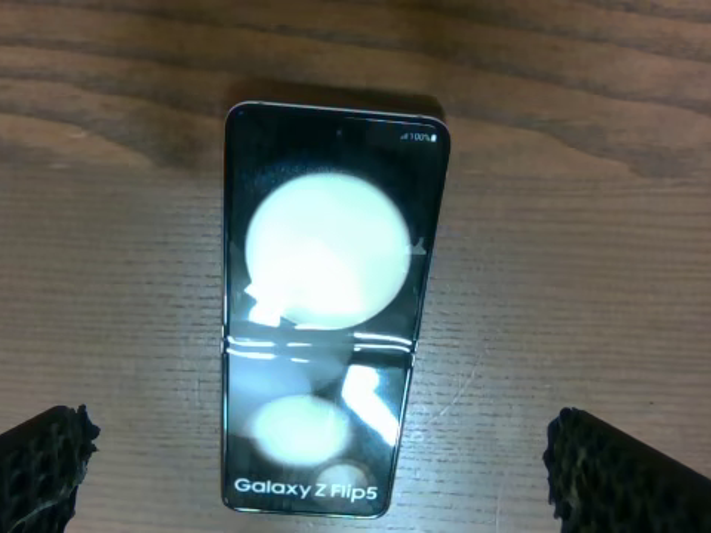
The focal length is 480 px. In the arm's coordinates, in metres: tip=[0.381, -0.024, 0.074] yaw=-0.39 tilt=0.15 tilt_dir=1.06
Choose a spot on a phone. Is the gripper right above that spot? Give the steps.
Phone: pixel (336, 171)
Spot straight below the gripper: (315, 299)
Gap right in the image ≈ 0.007 m
Gap up in the image ≈ 0.044 m
Image right, in the arm's axes = (cos(yaw), sin(yaw)) = (cos(-0.39), sin(-0.39)) = (0.925, -0.380)
Image up, in the arm's axes = (-sin(yaw), cos(yaw)) = (0.380, 0.925)
Move = gap right × image right + gap up × image up = 0.007 × (0.925, -0.380) + 0.044 × (0.380, 0.925) = (0.023, 0.038) m
New position = tip + move = (0.381, -0.024) + (0.023, 0.038) = (0.404, 0.014) m
Distance to move = √(0.023² + 0.038²) = 0.044 m
Lined up (within 0.02 m)? 0.044 ≥ 0.02, so no
